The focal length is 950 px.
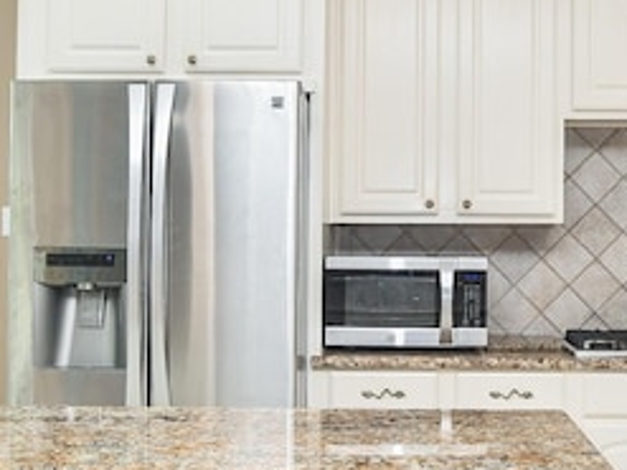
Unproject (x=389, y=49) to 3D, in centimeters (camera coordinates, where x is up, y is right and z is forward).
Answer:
(65, 27, 330)

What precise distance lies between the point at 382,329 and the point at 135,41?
4.11ft

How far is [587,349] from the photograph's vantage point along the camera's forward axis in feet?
10.2

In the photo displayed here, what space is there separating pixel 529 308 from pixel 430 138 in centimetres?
80

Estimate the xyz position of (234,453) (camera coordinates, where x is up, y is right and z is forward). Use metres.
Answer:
(-0.39, -0.13, 1.75)

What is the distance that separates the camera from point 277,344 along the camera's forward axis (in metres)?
2.92

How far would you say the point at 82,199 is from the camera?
3.01m

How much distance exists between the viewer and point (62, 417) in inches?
82.6

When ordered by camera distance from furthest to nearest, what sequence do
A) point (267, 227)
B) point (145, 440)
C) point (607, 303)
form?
1. point (607, 303)
2. point (267, 227)
3. point (145, 440)

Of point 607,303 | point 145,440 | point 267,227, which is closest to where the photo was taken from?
point 145,440

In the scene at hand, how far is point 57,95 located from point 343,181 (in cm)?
96

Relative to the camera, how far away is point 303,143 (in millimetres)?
3028

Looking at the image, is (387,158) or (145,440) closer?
(145,440)

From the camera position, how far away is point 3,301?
3.85 metres

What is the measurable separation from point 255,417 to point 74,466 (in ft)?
1.56

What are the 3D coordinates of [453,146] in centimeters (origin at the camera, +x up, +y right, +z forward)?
(31, 49, 328)

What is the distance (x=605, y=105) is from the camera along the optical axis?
3.21 meters

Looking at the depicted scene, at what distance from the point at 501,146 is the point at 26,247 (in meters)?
1.57

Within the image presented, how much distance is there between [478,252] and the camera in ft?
11.8

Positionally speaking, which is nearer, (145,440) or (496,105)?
(145,440)

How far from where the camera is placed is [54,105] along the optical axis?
3.03 m

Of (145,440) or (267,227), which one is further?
(267,227)

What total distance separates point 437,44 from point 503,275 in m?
0.92
